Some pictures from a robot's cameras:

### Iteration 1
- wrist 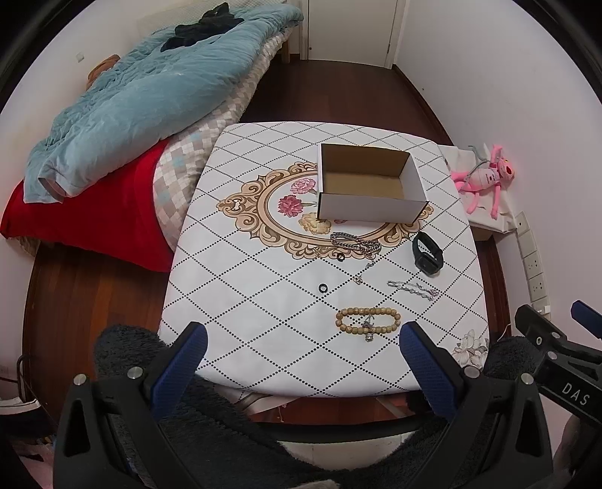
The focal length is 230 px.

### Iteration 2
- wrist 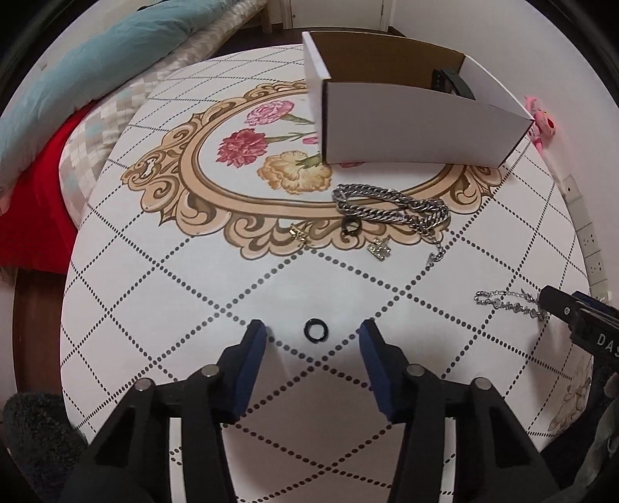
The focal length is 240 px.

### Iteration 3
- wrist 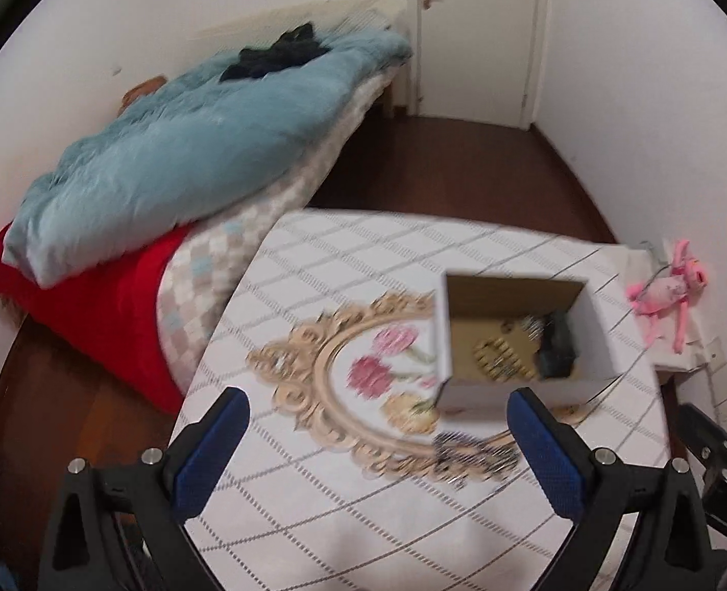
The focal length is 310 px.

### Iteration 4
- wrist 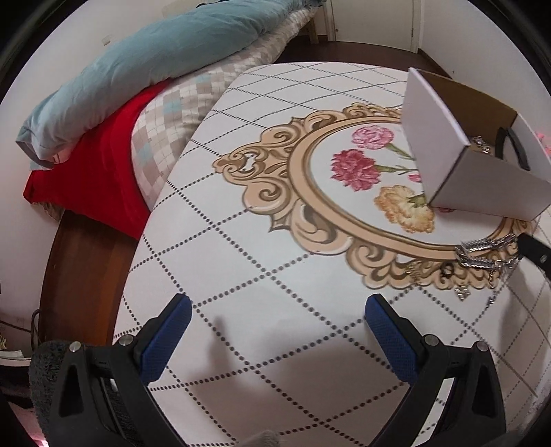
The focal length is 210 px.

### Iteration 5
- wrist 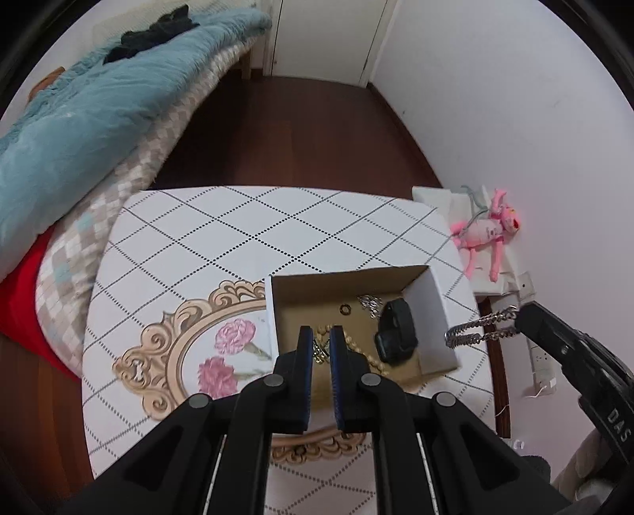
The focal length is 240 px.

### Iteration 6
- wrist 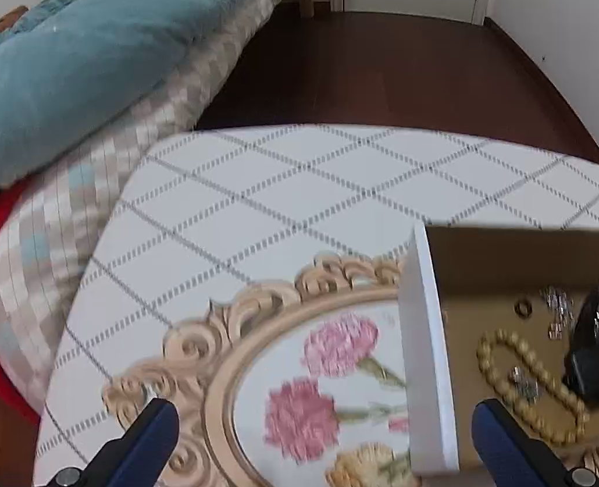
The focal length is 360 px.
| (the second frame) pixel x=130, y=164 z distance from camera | 17.4 centimeters |
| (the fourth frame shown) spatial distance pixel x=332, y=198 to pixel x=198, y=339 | 14.4 centimeters |
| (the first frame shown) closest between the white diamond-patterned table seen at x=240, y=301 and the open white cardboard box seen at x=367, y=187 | The white diamond-patterned table |
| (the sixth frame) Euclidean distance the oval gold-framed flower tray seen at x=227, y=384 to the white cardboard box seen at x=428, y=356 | 11.9 centimeters |
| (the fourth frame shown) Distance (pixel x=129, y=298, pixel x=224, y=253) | 10.5 centimeters |
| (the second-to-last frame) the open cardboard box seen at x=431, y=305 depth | 24.0 centimeters |
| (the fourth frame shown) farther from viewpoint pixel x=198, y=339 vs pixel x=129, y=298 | Pixel x=129, y=298 |
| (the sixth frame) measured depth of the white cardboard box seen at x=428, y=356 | 13.7 centimeters |
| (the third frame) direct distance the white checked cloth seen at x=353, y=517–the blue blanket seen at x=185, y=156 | 48.5 centimeters |
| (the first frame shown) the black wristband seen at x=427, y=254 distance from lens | 31.8 centimeters |
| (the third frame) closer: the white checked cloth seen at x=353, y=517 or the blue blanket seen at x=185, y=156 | The white checked cloth |
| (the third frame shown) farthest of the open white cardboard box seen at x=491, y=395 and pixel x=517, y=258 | Pixel x=517, y=258 |
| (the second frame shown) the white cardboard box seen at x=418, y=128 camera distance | 12.5 centimeters |
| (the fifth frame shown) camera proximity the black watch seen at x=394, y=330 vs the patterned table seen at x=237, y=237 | The black watch |
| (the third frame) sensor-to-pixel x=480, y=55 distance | 150.1 centimeters |
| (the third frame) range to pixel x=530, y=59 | 140.9 centimeters |
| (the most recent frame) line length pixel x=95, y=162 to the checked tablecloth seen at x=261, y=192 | 18.9 centimeters |
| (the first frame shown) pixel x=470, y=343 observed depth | 28.7 centimeters |
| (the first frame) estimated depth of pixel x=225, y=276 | 33.4 centimeters |
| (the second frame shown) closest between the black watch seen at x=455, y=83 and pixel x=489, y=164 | The black watch seen at x=455, y=83 |
